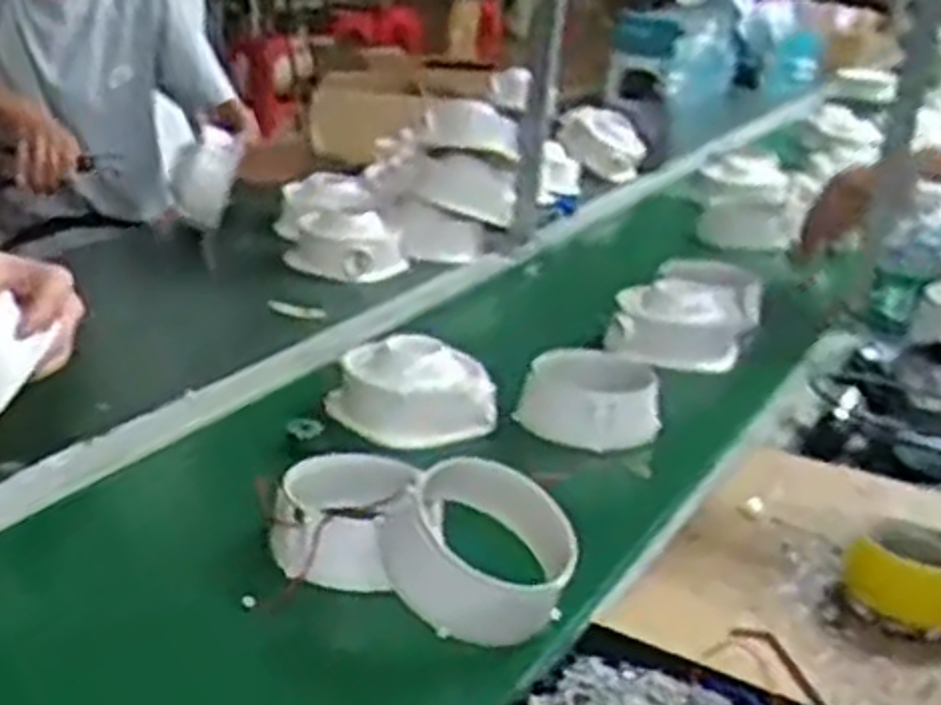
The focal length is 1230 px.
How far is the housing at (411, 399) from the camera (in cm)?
111.4
